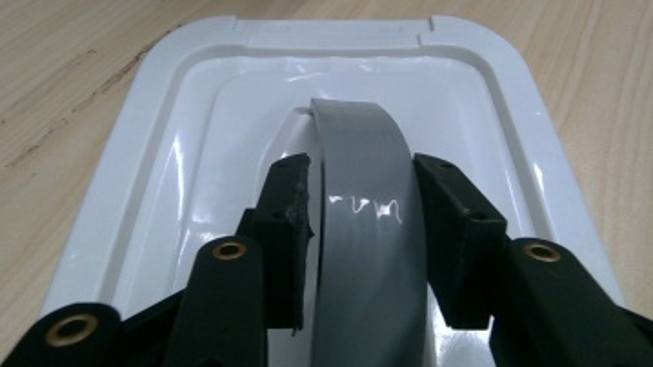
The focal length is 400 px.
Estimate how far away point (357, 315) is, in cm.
7.6
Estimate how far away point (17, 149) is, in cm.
16.2
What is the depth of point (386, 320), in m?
0.077
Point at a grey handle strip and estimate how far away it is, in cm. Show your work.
Position in the image: (371, 278)
Edge pixels: (321, 238), (423, 239)
Apparent size = √((423 − 321)² + (239 − 238)²) = 102 px
True size ≈ 2.2 cm
Distance = focal length × true size / apparent size = 400 × 2.2 / 102 = 8.6 cm
